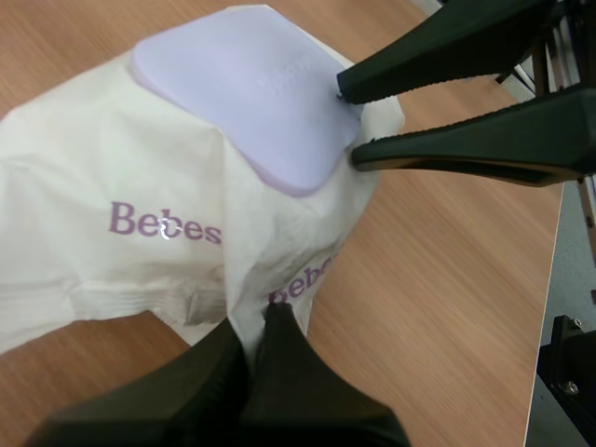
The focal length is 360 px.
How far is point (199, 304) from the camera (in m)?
0.132
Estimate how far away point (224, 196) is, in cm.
11.0
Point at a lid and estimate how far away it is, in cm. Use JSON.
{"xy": [245, 88], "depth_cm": 13.1}
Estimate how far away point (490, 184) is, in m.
0.358
